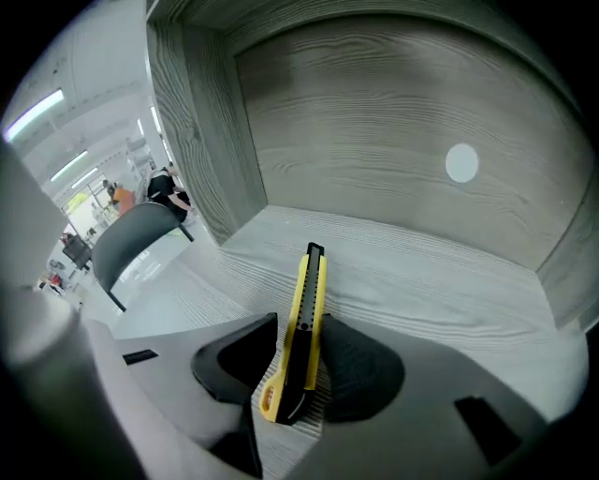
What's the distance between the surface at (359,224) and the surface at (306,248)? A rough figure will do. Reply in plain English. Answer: Straight-line distance, the surface at (359,224) to the surface at (306,248): 9 centimetres.
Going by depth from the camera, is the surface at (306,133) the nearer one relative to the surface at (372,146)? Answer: No.
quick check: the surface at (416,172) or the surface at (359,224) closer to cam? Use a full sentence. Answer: Of the surface at (416,172) and the surface at (359,224), the shallower in depth is the surface at (416,172).
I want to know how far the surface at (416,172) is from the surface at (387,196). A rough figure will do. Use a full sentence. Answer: The segment joining the surface at (416,172) and the surface at (387,196) has a length of 5 centimetres.
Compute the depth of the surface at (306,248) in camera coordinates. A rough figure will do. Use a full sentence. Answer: Relative to the camera, the surface at (306,248) sits at a depth of 17 centimetres.
